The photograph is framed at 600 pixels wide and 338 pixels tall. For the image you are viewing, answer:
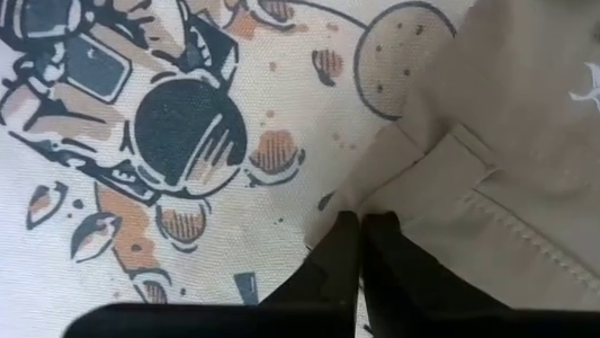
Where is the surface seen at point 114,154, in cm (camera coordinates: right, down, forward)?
(-5.4, -0.4, 10.8)

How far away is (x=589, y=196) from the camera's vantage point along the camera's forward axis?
0.103m

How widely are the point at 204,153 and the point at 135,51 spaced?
34 millimetres

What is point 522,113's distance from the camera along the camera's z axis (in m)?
0.103

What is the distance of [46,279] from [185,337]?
0.105 meters

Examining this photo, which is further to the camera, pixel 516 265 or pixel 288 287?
pixel 516 265

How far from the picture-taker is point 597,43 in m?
0.099

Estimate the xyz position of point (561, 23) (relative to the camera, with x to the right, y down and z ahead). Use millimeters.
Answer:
(74, -41, 100)

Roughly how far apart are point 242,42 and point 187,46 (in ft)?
0.051

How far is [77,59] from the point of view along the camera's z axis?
10.6cm

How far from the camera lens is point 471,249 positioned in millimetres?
107

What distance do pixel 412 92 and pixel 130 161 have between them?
85 millimetres

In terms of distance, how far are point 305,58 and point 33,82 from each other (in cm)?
7.9

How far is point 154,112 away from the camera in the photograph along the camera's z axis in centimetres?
10.6

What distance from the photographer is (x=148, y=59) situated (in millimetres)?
104

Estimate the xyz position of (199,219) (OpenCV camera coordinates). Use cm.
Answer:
(-3.0, 1.5, 11.1)

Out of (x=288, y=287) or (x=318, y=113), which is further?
(x=318, y=113)

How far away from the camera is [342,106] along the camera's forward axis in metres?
0.106

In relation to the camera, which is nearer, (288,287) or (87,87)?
(288,287)

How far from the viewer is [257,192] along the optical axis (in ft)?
0.362

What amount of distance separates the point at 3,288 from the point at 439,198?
5.40 inches
